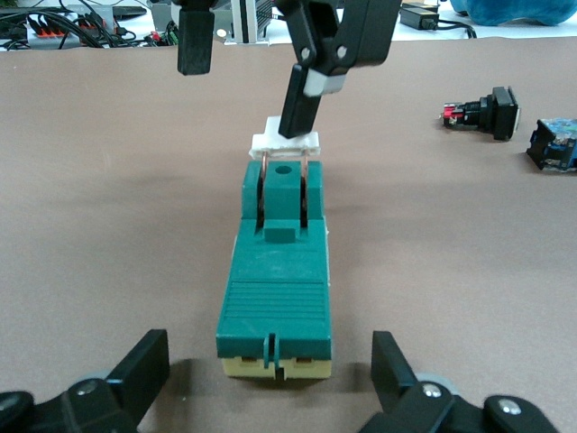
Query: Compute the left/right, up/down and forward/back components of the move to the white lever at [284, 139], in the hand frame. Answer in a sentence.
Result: The move is 0.6 centimetres right, 10.6 centimetres up and 5.3 centimetres forward.
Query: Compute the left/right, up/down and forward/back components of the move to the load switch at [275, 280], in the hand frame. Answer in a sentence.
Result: The move is 0.4 centimetres right, 3.8 centimetres up and 1.3 centimetres back.
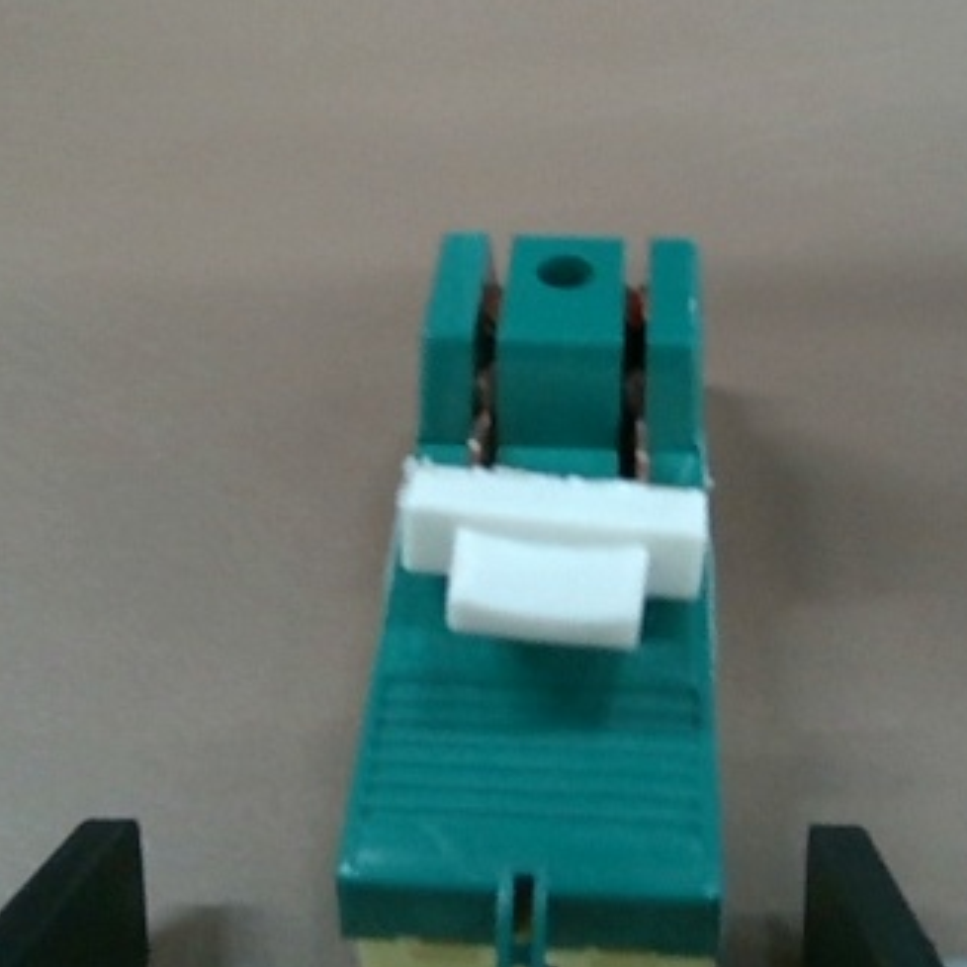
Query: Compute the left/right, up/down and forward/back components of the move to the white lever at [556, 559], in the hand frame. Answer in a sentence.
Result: The move is 1.2 centimetres right, 5.2 centimetres up and 2.1 centimetres back.
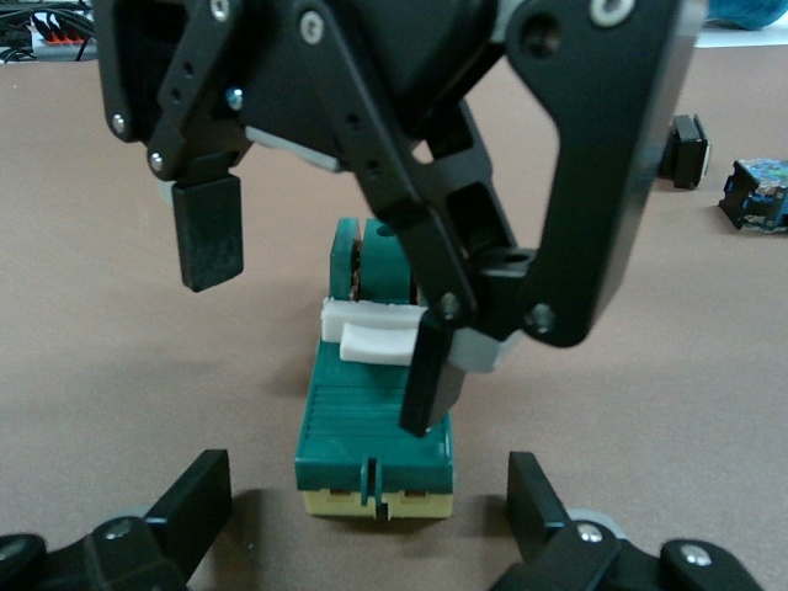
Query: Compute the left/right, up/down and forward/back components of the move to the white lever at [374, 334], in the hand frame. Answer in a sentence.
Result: The move is 0.3 centimetres right, 5.4 centimetres up and 1.6 centimetres back.
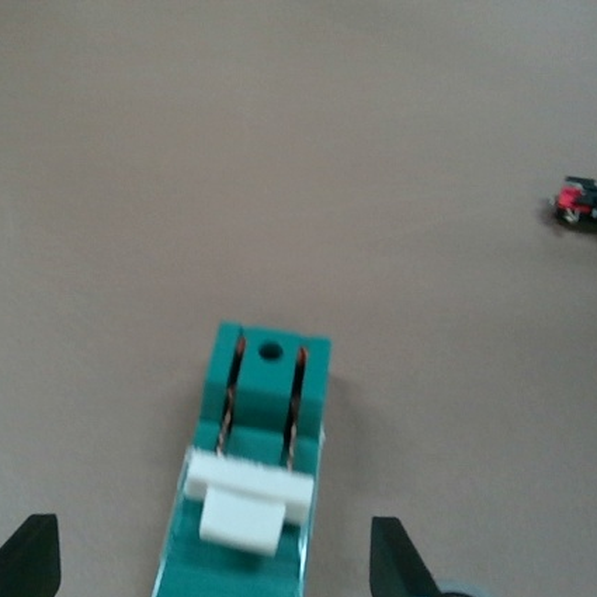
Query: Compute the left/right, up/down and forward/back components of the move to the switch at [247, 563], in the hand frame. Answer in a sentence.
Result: The move is 1.0 centimetres right, 0.3 centimetres down and 0.3 centimetres back.
